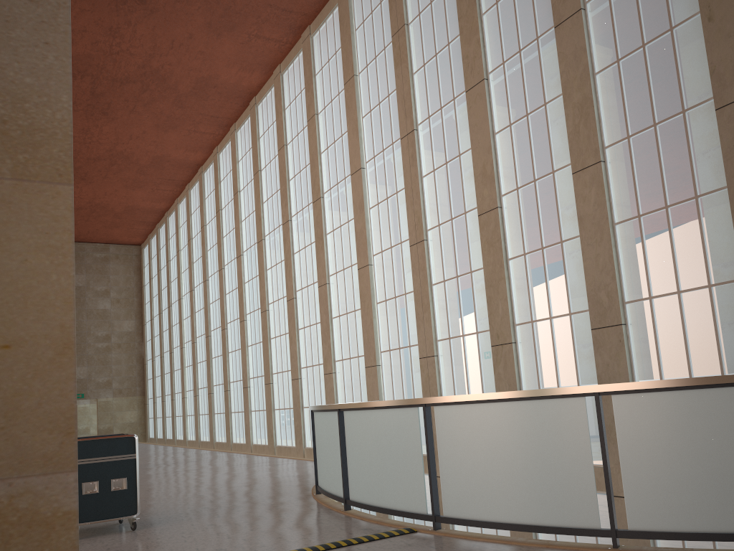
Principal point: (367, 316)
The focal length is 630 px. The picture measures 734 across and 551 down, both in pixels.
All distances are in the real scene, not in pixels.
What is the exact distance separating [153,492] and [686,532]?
40.2 feet

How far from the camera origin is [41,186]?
458cm

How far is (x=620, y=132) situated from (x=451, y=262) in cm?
619

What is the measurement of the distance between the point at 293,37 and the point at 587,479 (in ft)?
81.7

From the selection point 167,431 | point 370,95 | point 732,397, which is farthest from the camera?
point 167,431

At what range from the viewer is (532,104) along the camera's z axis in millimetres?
15434

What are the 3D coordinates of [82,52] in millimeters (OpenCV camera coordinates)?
(-12104, -11252, 26945)

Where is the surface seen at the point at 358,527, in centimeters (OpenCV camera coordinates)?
(-12, 301, 909)

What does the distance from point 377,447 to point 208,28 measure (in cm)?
2244

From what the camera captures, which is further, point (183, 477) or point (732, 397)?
point (183, 477)

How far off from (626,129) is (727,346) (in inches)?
191

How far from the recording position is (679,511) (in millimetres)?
6548

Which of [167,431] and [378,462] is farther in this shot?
[167,431]

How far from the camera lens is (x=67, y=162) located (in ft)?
15.4

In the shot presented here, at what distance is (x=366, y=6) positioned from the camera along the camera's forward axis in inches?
883

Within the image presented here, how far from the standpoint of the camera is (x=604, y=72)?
535 inches

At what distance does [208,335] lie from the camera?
3906 centimetres

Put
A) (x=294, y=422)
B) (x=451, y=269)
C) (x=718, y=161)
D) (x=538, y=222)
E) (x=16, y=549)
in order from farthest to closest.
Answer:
(x=294, y=422), (x=451, y=269), (x=538, y=222), (x=718, y=161), (x=16, y=549)

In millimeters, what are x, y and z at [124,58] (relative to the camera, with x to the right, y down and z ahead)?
(-10586, -11275, 27675)

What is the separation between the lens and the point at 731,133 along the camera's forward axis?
36.3ft

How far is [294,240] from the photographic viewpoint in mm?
27960

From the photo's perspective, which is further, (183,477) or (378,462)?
(183,477)

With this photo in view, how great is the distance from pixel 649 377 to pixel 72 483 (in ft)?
37.0
